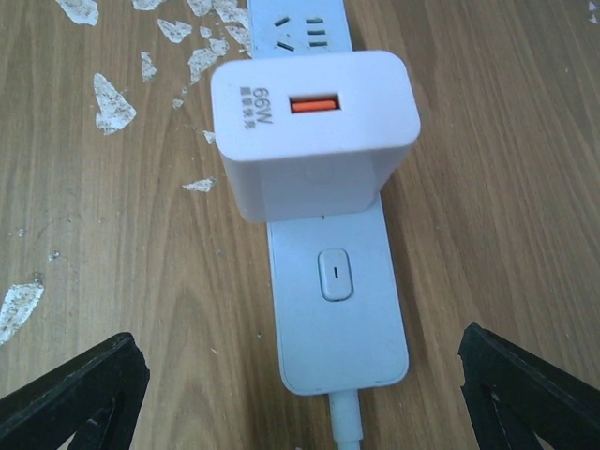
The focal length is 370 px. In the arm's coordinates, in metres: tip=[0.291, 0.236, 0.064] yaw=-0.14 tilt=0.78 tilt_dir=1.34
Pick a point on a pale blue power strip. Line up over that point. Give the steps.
Pale blue power strip: pixel (347, 344)
Going straight down, the gripper lands at: (296, 351)
Offset right in the picture ≈ 0.017 m
Offset up in the picture ≈ 0.001 m
Picture right, in the arm's axes = (cos(yaw), sin(yaw)) = (cos(-0.14), sin(-0.14)) = (0.990, -0.140)
Picture up, in the arm's axes = (-sin(yaw), cos(yaw)) = (0.140, 0.990)
Move = offset right × picture right + offset up × picture up = 0.017 × (0.990, -0.140) + 0.001 × (0.140, 0.990) = (0.017, -0.001) m
Target = tip + move = (0.291, 0.236) + (0.017, -0.001) = (0.308, 0.235) m
Distance to move = √(0.017² + (-0.001)²) = 0.017 m
Lined up to begin with (within 0.02 m)? 0.017 < 0.02, so yes
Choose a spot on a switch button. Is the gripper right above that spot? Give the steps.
Switch button: pixel (334, 262)
Going straight down, the gripper lands at: (296, 351)
Offset right in the picture ≈ 0.013 m
Offset up in the picture ≈ 0.029 m
Picture right, in the arm's axes = (cos(yaw), sin(yaw)) = (cos(-0.14), sin(-0.14)) = (0.990, -0.140)
Picture up, in the arm's axes = (-sin(yaw), cos(yaw)) = (0.140, 0.990)
Move = offset right × picture right + offset up × picture up = 0.013 × (0.990, -0.140) + 0.029 × (0.140, 0.990) = (0.017, 0.027) m
Target = tip + move = (0.291, 0.236) + (0.017, 0.027) = (0.308, 0.263) m
Distance to move = √(0.017² + 0.027²) = 0.032 m
Lined up (within 0.02 m)? 0.032 ≥ 0.02, so no
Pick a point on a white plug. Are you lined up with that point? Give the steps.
White plug: pixel (315, 130)
Going straight down, the gripper lands at: (296, 351)
Offset right in the picture ≈ 0.001 m
Offset up in the picture ≈ 0.050 m
Picture right, in the arm's axes = (cos(yaw), sin(yaw)) = (cos(-0.14), sin(-0.14)) = (0.990, -0.140)
Picture up, in the arm's axes = (-sin(yaw), cos(yaw)) = (0.140, 0.990)
Move = offset right × picture right + offset up × picture up = 0.001 × (0.990, -0.140) + 0.050 × (0.140, 0.990) = (0.008, 0.049) m
Target = tip + move = (0.291, 0.236) + (0.008, 0.049) = (0.299, 0.285) m
Distance to move = √(0.008² + 0.049²) = 0.050 m
Lined up (within 0.02 m)? 0.050 ≥ 0.02, so no
